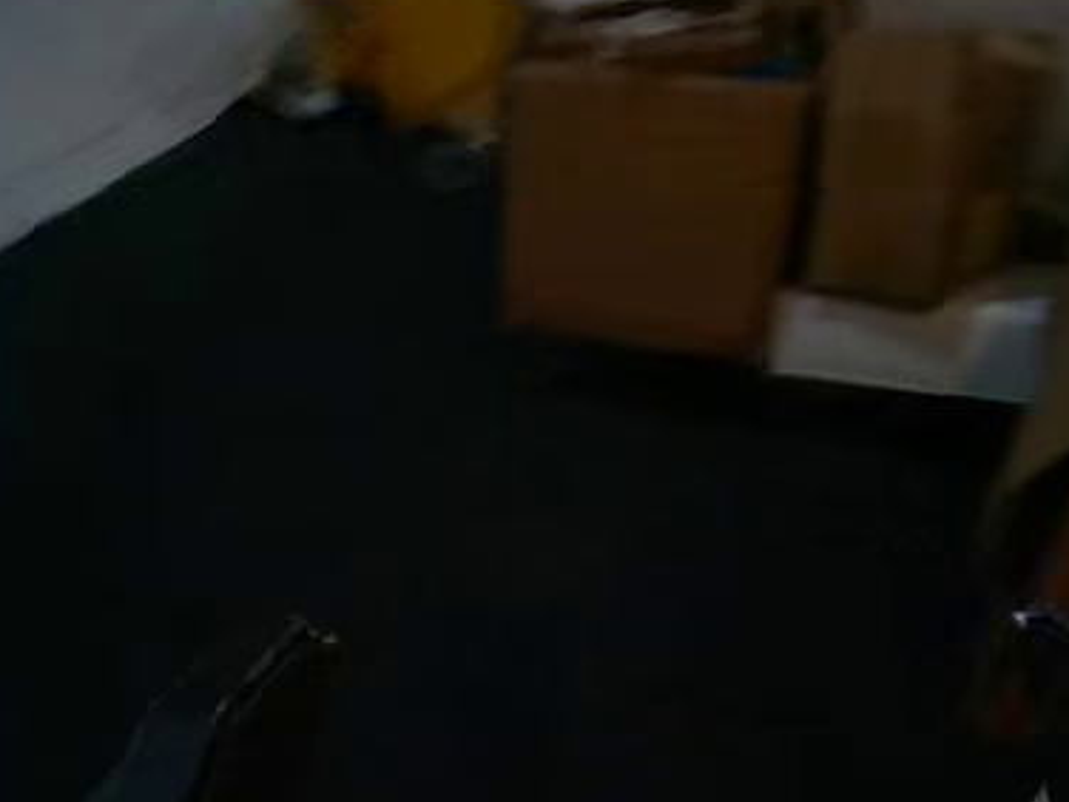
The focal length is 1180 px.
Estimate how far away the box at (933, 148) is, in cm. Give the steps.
Actual span ≈ 22.1 cm
Endpoints: (920, 309), (944, 31)
Apparent span = √((944 − 920)² + (309 − 31)²) = 279 px
Distance from the camera = focal length × actual span / apparent span = 1180 × 22.1 / 279 = 93.5 cm
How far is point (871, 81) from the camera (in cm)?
95.5
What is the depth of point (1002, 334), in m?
0.995
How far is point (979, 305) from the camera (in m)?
1.006
